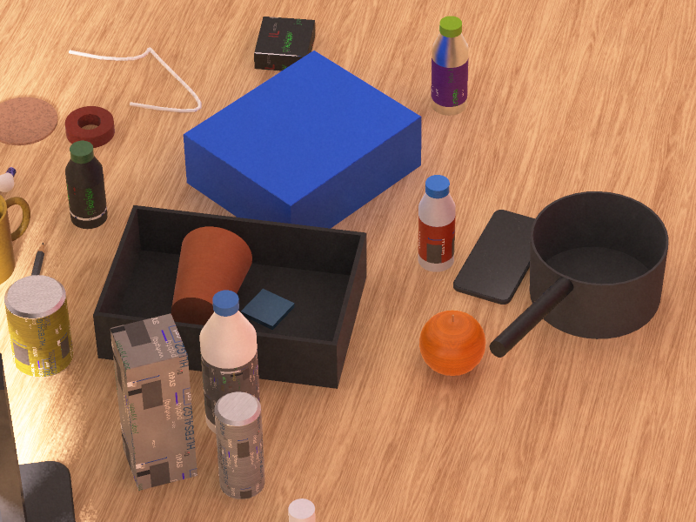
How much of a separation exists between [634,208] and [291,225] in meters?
0.431

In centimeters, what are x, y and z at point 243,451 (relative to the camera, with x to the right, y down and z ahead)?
(-11.9, 21.7, 280.0)

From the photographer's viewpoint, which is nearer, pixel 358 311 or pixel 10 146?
pixel 358 311

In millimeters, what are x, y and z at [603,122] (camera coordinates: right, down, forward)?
(346, -188, 3341)

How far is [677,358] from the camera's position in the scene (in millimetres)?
3018

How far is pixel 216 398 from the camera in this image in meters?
2.890

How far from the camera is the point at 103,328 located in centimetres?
299.1

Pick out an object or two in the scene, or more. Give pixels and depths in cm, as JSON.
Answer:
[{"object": "phone", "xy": [498, 258], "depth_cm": 313.8}]

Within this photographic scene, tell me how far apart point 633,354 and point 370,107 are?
0.498 meters

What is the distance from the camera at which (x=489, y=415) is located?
2954 millimetres

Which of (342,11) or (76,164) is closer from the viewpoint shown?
(76,164)

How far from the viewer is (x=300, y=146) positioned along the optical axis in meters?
3.180

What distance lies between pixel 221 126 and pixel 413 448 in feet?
1.805

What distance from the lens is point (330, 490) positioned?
2.871m

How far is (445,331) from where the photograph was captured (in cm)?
295.6

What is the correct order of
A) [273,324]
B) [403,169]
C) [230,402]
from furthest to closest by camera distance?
[403,169], [273,324], [230,402]

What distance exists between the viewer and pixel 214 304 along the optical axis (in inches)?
110.73

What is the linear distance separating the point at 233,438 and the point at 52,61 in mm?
867
